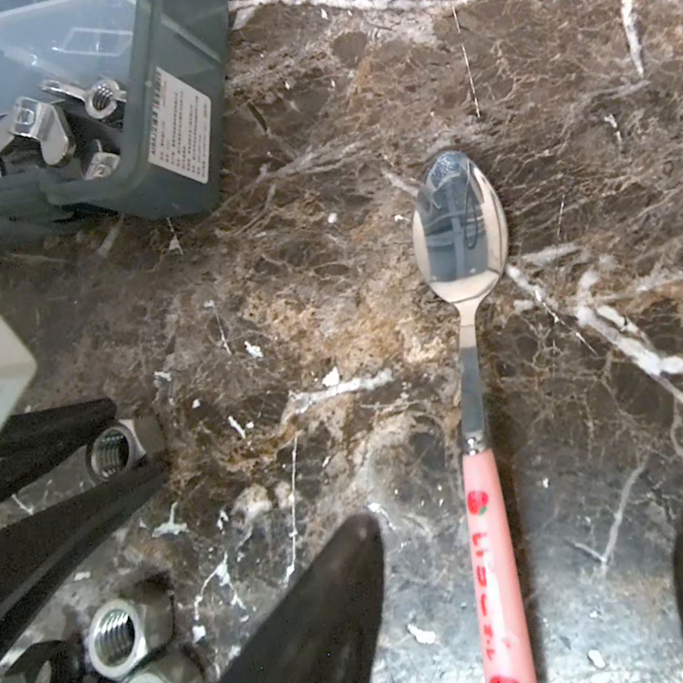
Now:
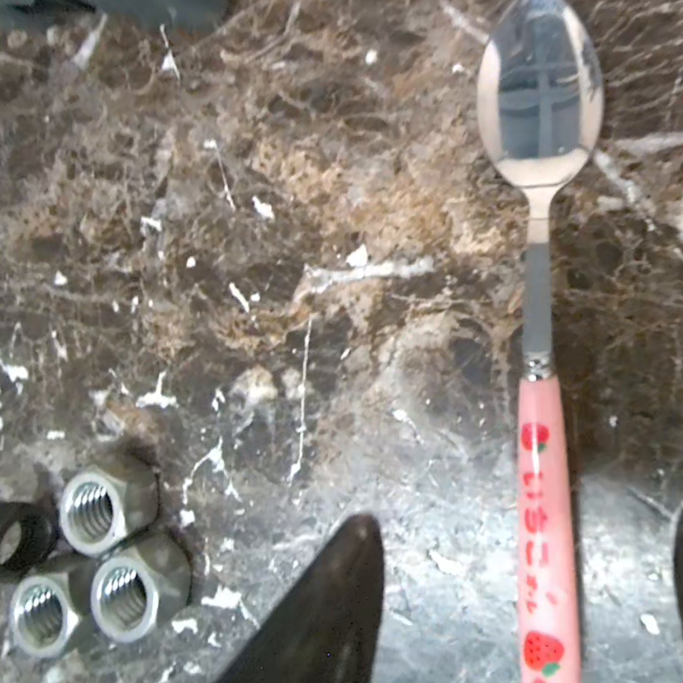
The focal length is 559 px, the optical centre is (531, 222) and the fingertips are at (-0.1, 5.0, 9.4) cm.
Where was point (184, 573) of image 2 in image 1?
out of view
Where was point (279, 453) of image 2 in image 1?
[276, 559]
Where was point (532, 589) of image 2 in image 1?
[489, 637]
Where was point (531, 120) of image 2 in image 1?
[450, 253]
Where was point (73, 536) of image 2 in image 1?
[100, 662]
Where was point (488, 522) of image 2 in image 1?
[454, 589]
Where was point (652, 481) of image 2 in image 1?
[582, 528]
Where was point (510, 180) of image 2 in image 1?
[445, 298]
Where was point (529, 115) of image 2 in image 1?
[448, 249]
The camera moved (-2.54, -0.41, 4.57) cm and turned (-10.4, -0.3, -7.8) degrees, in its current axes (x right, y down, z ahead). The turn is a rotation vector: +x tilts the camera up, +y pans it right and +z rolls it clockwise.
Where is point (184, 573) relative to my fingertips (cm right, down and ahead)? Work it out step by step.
In image 1: out of view, so can't triangulate
Depth by eye ≈ 17.1 cm
Right of the camera ≈ -10.7 cm
Down from the camera ≈ 10.1 cm
Offset = (right, down, depth) - fingertips = (-10.7, 10.1, 17.1) - (-0.1, 5.0, 9.4) = (-10.6, 5.1, 7.7) cm
Is that point where the fingertips would close? no
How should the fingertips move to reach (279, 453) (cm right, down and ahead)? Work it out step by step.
In image 1: (276, 559)
Lens distortion: small, but non-square pixels can throw off triangulation
Depth by eye ≈ 17.1 cm
Right of the camera ≈ -7.7 cm
Down from the camera ≈ 6.6 cm
Offset = (right, down, depth) - fingertips = (-7.7, 6.6, 17.1) - (-0.1, 5.0, 9.4) = (-7.6, 1.6, 7.7) cm
Is that point where the fingertips would close? no
